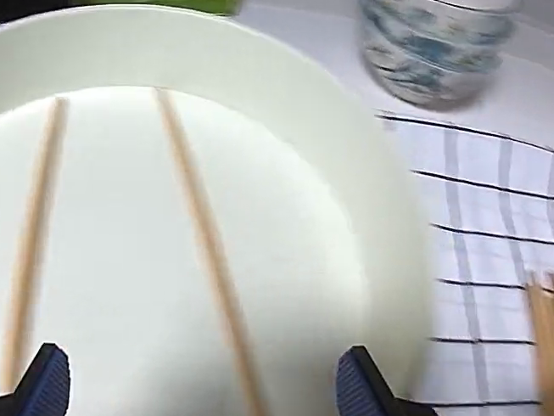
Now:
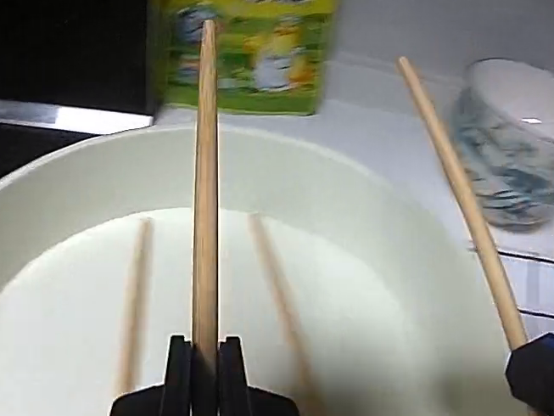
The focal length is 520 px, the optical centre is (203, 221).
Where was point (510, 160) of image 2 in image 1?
[410, 28]
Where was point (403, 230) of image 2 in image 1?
[295, 86]
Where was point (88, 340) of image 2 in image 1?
[5, 203]
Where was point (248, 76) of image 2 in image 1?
out of view
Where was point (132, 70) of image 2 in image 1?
out of view
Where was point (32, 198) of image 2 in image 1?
out of view
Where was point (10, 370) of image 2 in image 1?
out of view
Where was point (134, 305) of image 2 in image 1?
[47, 171]
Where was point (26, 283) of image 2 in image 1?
out of view
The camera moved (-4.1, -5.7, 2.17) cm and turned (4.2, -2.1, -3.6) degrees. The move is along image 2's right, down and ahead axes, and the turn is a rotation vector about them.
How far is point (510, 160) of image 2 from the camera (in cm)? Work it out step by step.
Same point in image 1: (410, 28)
Lens distortion: too large to triangulate
Depth: about 29.8 cm
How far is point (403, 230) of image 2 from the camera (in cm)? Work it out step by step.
Same point in image 1: (295, 86)
Lens distortion: too large to triangulate
Depth: about 26.7 cm
